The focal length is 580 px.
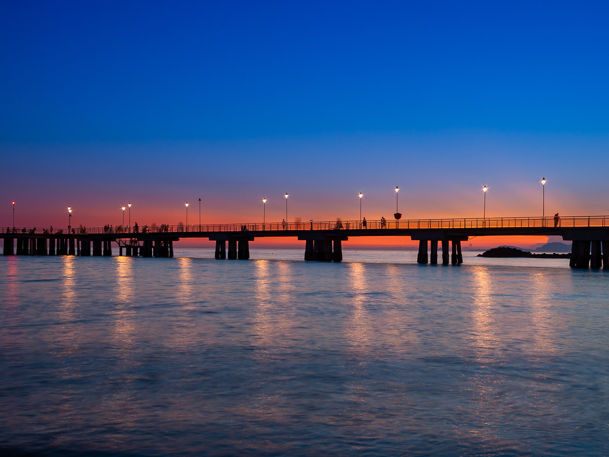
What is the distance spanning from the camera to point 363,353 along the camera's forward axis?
14859mm

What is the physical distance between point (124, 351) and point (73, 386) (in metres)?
3.96

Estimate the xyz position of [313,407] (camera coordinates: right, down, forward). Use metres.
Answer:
(0.16, 2.98, 9.72)

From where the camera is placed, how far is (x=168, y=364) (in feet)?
44.6

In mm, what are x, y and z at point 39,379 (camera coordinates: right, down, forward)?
(-5264, 3017, 12063)

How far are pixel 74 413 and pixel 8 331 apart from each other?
11.6 metres

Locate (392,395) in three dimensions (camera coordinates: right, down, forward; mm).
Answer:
(1587, 2988, 10382)

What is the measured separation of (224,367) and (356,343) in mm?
4545

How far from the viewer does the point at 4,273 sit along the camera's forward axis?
5536 centimetres

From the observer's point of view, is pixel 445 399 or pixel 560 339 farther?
pixel 560 339

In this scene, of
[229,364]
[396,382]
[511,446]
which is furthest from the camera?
[229,364]

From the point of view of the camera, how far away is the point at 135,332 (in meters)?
18.9

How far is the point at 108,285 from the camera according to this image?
41298mm

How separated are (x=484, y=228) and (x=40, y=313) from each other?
54.1m

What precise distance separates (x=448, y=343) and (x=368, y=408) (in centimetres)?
755

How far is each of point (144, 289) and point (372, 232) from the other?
42851 mm

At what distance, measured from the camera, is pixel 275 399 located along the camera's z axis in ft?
33.7

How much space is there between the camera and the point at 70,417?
9218 mm

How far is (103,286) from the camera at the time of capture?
4004cm

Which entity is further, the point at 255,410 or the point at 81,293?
the point at 81,293

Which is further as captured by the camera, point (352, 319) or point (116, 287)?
point (116, 287)

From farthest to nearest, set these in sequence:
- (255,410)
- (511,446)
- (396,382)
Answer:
(396,382)
(255,410)
(511,446)

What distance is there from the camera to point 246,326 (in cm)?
2045
